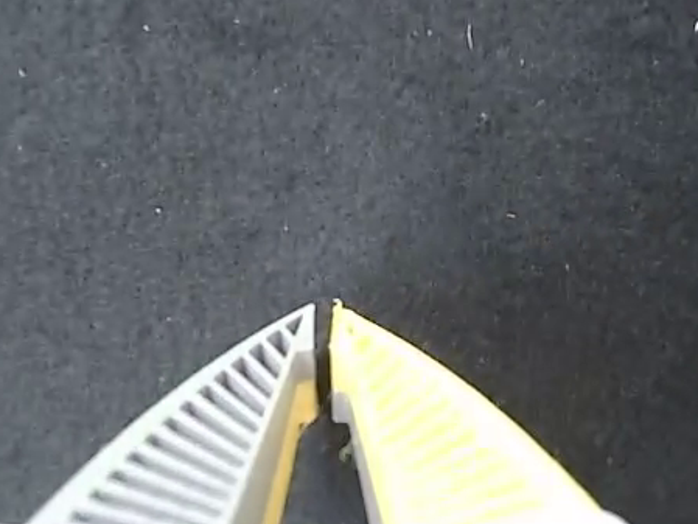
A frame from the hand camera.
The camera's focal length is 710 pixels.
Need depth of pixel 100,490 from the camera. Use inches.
3.4 inches from the camera.
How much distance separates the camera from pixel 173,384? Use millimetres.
That's 134 millimetres.
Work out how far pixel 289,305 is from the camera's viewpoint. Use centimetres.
Estimated at 13.2 centimetres.
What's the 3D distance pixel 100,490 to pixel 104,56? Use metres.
I get 0.086 metres.
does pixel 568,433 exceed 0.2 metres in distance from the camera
No
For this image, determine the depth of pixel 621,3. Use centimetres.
The camera is 12.6 centimetres from pixel 621,3.
